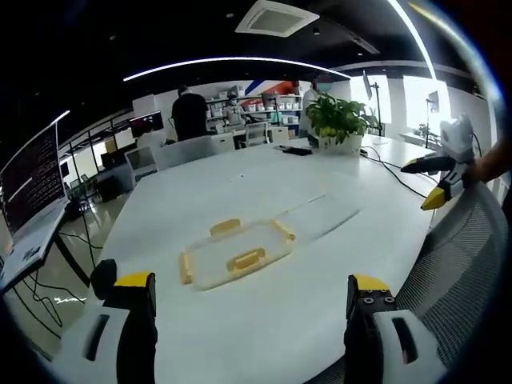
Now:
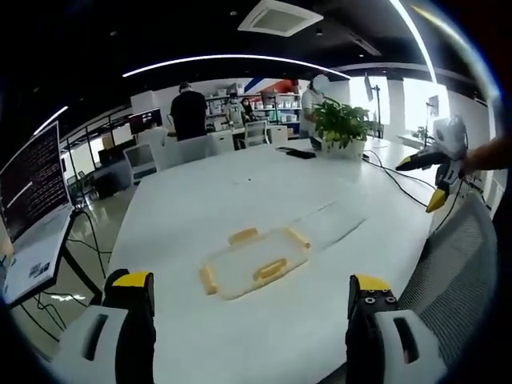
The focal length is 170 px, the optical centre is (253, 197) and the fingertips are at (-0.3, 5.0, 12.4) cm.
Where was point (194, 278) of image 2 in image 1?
[173, 269]
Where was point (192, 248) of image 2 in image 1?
[176, 240]
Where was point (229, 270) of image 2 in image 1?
[207, 260]
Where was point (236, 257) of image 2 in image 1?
[216, 248]
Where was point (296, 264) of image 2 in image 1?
[279, 256]
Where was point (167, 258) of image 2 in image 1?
[152, 250]
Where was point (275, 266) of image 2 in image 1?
[251, 255]
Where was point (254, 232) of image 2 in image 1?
[237, 223]
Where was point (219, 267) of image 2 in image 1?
[196, 257]
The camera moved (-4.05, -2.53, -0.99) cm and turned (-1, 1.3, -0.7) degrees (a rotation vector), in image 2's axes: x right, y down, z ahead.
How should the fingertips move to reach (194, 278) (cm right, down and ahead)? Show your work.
Same point in image 1: (173, 269)
Lens distortion: too large to triangulate
Depth ~ 26.1 cm
Right of the camera ~ -10.3 cm
Down from the camera ~ 14.2 cm
From the fingertips = (right, down, depth) - fingertips = (-10.3, 14.2, 26.1) - (-0.3, 5.0, 12.4) = (-10.0, 9.2, 13.7) cm
Between the fingers? no
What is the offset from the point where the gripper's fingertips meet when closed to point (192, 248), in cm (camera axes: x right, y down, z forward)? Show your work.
Same point in image 1: (176, 240)
Lens distortion: too large to triangulate
Depth ~ 33.3 cm
Right of the camera ~ -13.0 cm
Down from the camera ~ 10.7 cm
From the fingertips = (right, down, depth) - fingertips = (-13.0, 10.7, 33.3) - (-0.3, 5.0, 12.4) = (-12.7, 5.7, 20.9) cm
Between the fingers? no
